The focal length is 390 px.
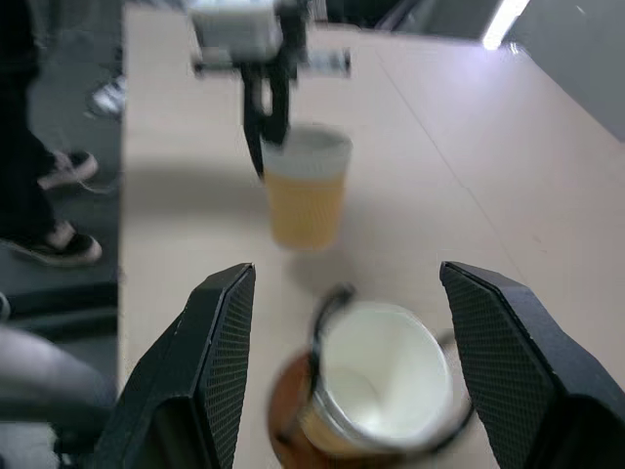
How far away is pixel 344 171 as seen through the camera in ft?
0.961

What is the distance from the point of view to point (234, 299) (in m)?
0.081

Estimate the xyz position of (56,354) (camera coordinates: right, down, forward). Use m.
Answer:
(-0.314, 0.150, 0.479)

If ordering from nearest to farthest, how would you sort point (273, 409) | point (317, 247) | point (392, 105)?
point (273, 409) < point (317, 247) < point (392, 105)

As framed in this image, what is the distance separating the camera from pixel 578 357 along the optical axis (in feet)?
0.206

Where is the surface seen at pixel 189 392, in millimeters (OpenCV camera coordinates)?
(-18, 24, 59)

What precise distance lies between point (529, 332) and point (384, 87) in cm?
59.6

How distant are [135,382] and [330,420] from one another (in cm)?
16.3

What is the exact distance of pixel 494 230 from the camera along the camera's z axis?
454mm

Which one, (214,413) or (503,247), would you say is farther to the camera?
(503,247)

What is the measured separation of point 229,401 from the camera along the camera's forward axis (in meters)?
0.072

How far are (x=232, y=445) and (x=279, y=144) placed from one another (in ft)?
0.760

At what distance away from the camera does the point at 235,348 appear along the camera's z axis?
3.14 inches

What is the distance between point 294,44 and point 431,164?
0.320 metres

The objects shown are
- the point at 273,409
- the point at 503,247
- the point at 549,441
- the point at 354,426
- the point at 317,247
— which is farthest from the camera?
the point at 503,247

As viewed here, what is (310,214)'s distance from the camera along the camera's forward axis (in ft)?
0.997

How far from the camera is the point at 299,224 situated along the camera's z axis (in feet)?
1.022

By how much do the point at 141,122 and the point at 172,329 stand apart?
0.434 m

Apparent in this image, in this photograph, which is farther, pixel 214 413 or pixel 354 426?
pixel 354 426

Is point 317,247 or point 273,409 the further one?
point 317,247

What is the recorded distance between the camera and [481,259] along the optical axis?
1.380 feet

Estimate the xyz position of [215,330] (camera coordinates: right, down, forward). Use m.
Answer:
(-0.017, 0.017, 0.070)

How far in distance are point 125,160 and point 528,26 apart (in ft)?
3.650
